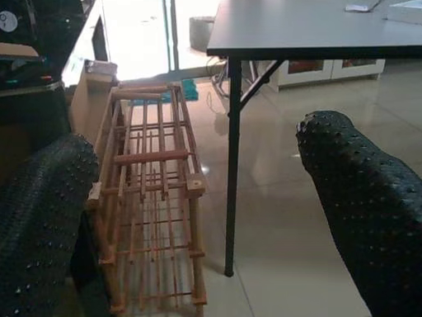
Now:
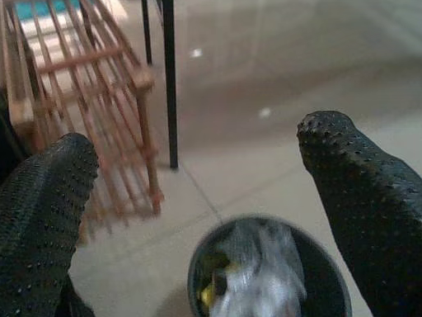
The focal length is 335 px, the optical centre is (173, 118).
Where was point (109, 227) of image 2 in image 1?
[149, 316]
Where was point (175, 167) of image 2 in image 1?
[228, 273]
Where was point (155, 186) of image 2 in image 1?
[199, 287]
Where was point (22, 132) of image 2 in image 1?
[88, 207]
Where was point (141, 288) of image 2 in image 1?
out of view
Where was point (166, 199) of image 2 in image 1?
[211, 304]
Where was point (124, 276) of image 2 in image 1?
out of view
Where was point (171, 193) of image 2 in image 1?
[217, 300]
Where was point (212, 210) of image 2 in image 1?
out of view
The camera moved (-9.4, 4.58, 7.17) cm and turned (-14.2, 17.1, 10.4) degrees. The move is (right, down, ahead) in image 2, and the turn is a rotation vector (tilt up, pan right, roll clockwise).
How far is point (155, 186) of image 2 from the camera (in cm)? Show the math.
In image 1: (199, 287)
Lens distortion: small
With the camera's turn undone = (199, 287) rotated by (14.2, -17.1, -10.4) degrees = (121, 196)
Parallax in x = 121 − 155 = -34 px
Pixels from centre = 121 − 173 = -52 px
Depth = (focal length × move right − pixels from centre × move ahead) ÷ parallax = (335 × (-9.4) − (-52) × 7.17) ÷ (-34) = (-3149 − (-372.84)) ÷ (-34) = -2776.16 ÷ (-34) = 81.7 cm
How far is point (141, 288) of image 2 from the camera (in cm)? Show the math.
In image 1: out of view, so can't triangulate
Depth by eye ≈ 78.1 cm
